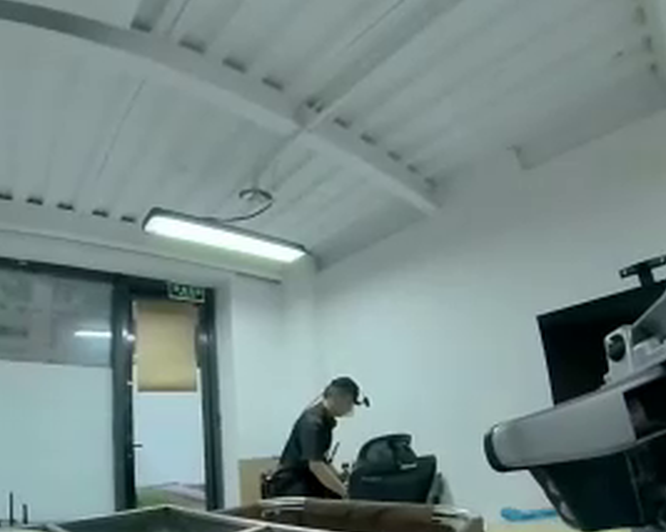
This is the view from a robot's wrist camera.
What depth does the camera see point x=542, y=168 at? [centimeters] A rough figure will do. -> That's 278 cm.
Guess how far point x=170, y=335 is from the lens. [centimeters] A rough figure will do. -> Around 309 cm.
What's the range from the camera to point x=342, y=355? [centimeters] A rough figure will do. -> Close to 349 cm.
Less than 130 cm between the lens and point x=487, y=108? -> no
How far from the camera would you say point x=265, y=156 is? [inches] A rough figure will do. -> Maybe 103 in.
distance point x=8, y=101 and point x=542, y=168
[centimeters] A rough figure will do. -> That's roughly 335 cm.
